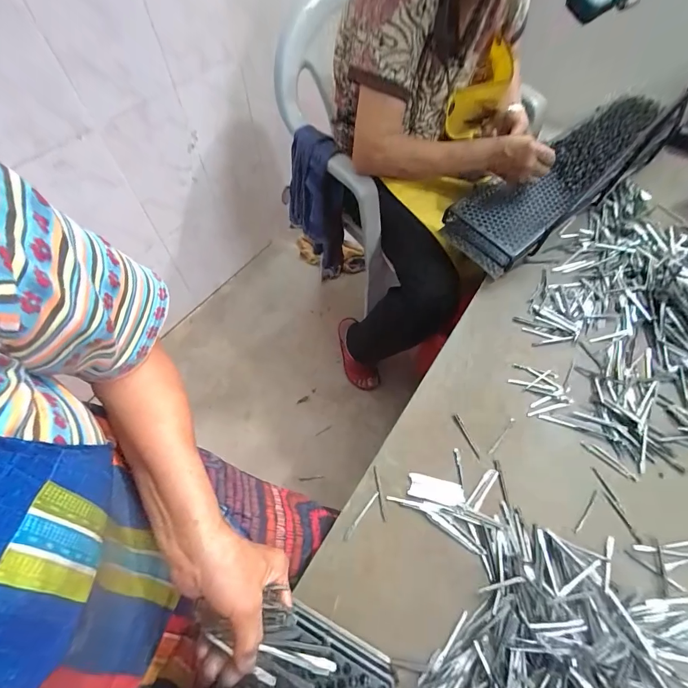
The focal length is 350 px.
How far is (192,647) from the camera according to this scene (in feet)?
1.205

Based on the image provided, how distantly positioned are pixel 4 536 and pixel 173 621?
227 mm

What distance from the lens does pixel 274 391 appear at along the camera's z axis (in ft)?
3.655

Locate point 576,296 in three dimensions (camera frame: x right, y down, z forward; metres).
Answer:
(0.401, -0.082, 0.613)

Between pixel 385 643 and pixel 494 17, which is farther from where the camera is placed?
pixel 494 17

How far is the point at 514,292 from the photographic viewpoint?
618mm

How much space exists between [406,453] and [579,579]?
0.238 m

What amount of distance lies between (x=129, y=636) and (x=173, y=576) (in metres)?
0.069

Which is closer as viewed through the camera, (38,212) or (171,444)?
(38,212)

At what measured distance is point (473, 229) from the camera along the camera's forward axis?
61.9 centimetres

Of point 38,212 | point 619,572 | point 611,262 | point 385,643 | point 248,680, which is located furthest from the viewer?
point 611,262

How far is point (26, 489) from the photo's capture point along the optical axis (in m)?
0.203

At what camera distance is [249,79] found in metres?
0.875

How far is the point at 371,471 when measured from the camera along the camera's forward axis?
1.561 ft

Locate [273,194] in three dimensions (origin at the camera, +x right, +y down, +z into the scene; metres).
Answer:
(-0.243, -0.512, 1.218)

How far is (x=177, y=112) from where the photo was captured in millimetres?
774

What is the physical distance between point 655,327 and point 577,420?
0.732 ft

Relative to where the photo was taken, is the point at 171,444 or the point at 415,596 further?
the point at 415,596

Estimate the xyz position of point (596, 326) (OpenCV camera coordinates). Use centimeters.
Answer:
(41.9, -3.0, 58.9)

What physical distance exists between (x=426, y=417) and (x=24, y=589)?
16.93 inches

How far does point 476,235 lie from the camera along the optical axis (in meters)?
0.621

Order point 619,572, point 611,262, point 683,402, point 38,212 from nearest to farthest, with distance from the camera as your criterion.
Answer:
point 38,212
point 619,572
point 683,402
point 611,262

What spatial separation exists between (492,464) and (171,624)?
410 millimetres
